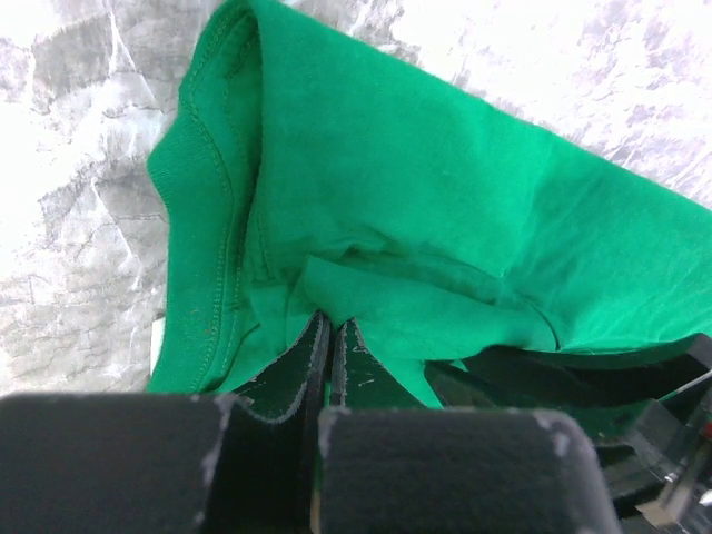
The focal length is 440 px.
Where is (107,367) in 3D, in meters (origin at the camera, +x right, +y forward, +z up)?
(-0.093, 0.163, -0.037)

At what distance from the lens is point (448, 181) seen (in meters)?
0.175

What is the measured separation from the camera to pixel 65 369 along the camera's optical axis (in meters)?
0.155

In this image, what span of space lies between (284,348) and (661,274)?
1.006ft

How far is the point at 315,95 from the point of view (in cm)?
13.5

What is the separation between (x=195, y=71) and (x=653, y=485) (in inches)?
7.36

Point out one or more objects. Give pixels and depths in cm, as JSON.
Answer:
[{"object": "stitched hem", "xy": [211, 211], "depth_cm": 14.3}]

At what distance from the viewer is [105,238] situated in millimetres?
138

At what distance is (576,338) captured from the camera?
1.010ft

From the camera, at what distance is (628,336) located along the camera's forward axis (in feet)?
1.186

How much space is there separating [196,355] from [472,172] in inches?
5.19

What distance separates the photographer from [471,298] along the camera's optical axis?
224mm

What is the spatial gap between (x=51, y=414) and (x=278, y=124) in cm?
11.7

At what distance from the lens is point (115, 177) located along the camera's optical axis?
0.130 meters

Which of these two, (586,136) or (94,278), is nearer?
(94,278)

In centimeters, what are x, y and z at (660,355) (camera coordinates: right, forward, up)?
(12.8, 18.0, -3.6)

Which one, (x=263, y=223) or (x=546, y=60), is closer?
(x=263, y=223)

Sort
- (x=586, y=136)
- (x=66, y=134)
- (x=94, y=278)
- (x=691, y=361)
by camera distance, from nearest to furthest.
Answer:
1. (x=66, y=134)
2. (x=94, y=278)
3. (x=691, y=361)
4. (x=586, y=136)
